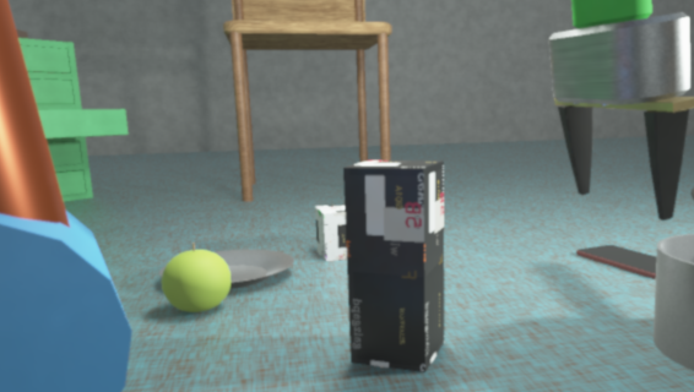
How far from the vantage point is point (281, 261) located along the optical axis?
0.84 m

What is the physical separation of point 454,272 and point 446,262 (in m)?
0.05

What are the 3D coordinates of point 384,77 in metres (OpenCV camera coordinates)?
(0.104, -0.318, 1.547)

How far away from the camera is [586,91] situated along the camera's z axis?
14.90 inches

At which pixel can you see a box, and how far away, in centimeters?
[395,262], 48.6 centimeters

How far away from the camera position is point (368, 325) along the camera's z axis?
0.51 meters

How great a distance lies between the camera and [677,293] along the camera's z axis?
1.554 feet

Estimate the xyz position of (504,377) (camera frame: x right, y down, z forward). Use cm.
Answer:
(13.6, 15.6, 47.2)

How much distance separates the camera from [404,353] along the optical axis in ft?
1.63

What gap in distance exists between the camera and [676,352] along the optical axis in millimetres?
479

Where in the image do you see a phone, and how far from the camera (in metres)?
[622, 259], 0.797 metres

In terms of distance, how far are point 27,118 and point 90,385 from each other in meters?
0.10

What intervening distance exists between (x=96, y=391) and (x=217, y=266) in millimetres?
459

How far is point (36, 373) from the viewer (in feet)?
0.67

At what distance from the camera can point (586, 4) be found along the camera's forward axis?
36.6 cm
